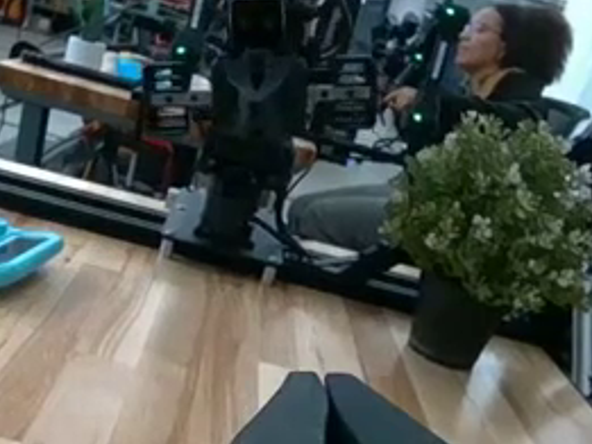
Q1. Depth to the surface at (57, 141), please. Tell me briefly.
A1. Looks like 2036 millimeters.

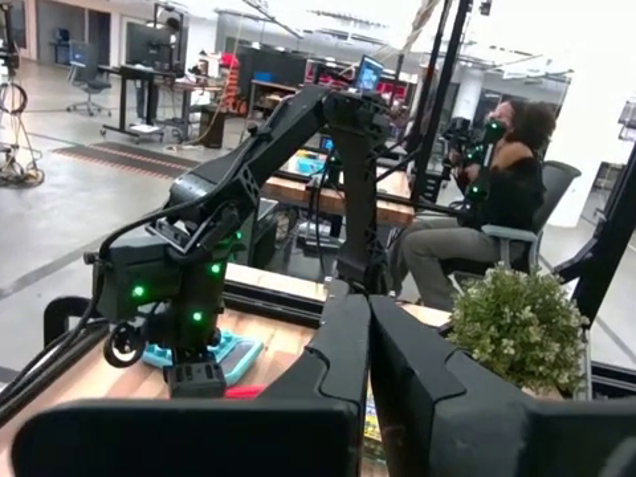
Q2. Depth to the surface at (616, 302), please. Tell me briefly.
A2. Looks like 3524 millimeters.

